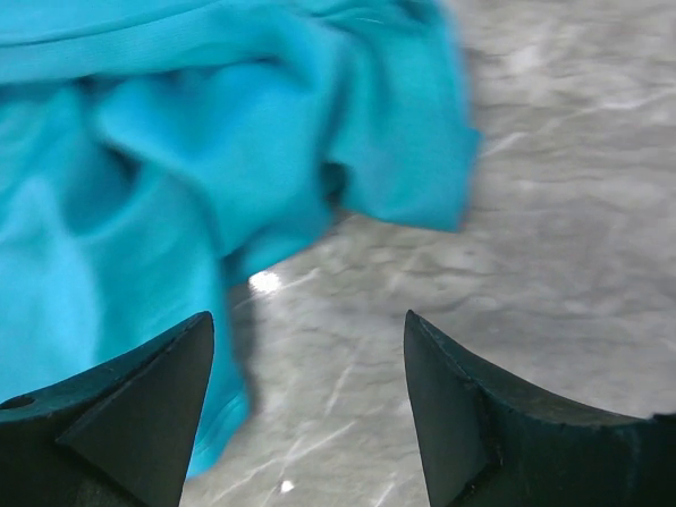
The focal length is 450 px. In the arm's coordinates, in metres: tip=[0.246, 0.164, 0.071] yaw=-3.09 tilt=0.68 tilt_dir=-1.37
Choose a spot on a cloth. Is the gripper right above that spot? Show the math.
Cloth: at (121, 170)
Where the gripper would land: (327, 281)
Gap right in the image ≈ -0.086 m
Gap up in the image ≈ 0.050 m
Image right, in the arm's axes = (cos(yaw), sin(yaw)) = (cos(-3.09), sin(-3.09)) = (-0.999, -0.052)
Image up, in the arm's axes = (-sin(yaw), cos(yaw)) = (0.052, -0.999)
Move = gap right × image right + gap up × image up = -0.086 × (-0.999, -0.052) + 0.050 × (0.052, -0.999) = (0.089, -0.045) m
New position = tip + move = (0.246, 0.164) + (0.089, -0.045) = (0.335, 0.119) m
Length of the move = √(0.089² + (-0.045)²) = 0.100 m
Lined up (within 0.02 m)? 0.100 ≥ 0.02, so no
